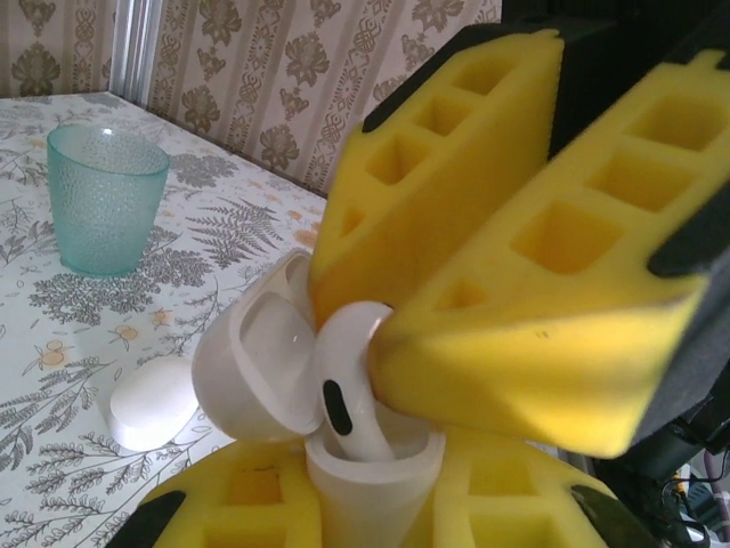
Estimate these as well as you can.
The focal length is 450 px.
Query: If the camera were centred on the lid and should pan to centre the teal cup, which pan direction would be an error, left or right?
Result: right
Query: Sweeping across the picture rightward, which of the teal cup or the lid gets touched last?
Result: the lid
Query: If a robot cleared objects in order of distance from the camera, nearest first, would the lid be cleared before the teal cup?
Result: yes
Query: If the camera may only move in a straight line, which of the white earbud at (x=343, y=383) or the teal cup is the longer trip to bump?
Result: the teal cup
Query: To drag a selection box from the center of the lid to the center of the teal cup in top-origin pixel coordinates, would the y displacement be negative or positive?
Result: negative
